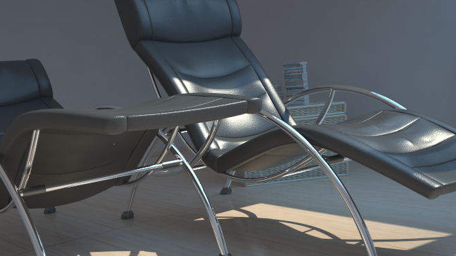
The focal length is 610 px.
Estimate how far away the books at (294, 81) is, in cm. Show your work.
Opposite edges: (295, 62), (297, 105)
True span ≈ 30.2 cm
Apparent span = √((297 - 295)² + (105 - 62)²) = 43 px
Depth = focal length × true span / apparent span = 610 × 30.2 / 43 = 428.4 cm
